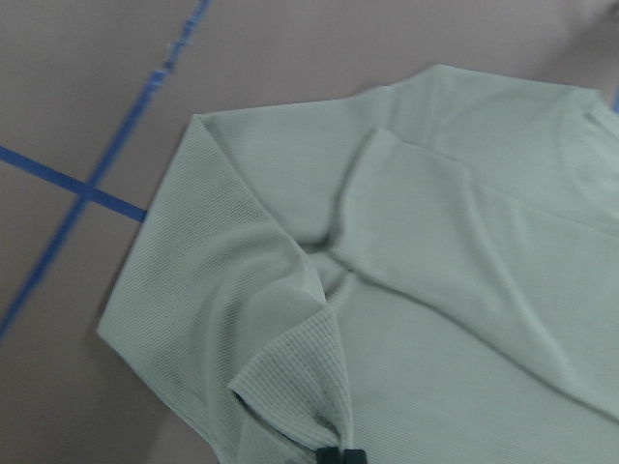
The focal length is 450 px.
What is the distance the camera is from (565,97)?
1.423ft

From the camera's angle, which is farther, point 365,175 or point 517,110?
point 517,110

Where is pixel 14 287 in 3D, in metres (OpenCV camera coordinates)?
(-0.213, 0.038, 0.324)

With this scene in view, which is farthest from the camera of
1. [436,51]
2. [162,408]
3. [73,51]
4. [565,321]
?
[436,51]

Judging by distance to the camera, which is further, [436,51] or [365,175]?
[436,51]

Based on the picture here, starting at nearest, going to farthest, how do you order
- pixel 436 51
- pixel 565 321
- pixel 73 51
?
pixel 73 51 → pixel 565 321 → pixel 436 51

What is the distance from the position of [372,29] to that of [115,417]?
1.264 ft

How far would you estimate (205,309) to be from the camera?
0.32 m

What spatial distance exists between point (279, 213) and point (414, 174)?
0.12 metres

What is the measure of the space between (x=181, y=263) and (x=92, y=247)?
68 millimetres

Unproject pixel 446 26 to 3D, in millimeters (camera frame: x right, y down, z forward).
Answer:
(129, -197, 426)

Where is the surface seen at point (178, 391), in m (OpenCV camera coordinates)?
(-0.093, 0.112, 0.319)

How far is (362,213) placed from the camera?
0.38 meters

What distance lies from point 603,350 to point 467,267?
0.14m

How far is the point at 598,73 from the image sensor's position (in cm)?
44.6

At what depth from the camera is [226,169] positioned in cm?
36.1

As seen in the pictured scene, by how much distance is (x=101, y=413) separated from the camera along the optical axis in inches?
12.57

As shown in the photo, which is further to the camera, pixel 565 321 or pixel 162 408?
pixel 565 321

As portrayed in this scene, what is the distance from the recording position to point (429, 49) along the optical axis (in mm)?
418

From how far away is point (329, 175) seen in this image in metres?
0.38

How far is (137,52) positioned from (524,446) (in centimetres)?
45.2

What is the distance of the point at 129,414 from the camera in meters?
0.32

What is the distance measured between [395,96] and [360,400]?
0.26m
